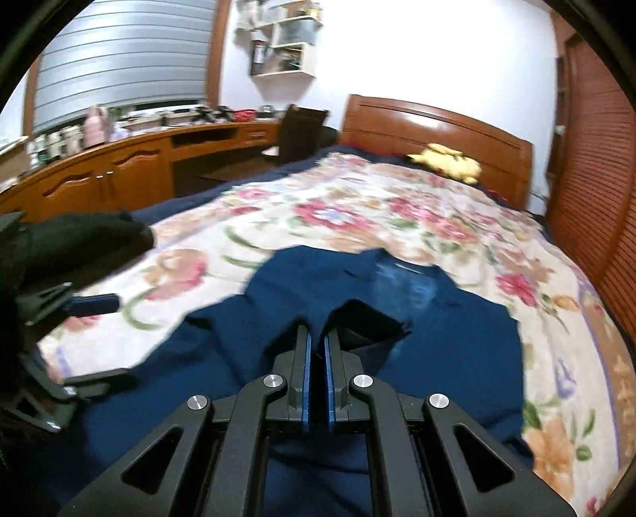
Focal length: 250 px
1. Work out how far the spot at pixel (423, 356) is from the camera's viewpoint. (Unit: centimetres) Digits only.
26.1
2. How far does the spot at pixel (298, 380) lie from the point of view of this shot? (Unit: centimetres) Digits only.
7.7
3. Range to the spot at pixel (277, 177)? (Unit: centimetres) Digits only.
93.8
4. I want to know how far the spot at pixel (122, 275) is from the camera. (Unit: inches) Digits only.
13.3
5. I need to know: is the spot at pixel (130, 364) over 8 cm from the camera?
Yes.
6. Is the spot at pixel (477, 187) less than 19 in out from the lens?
No.
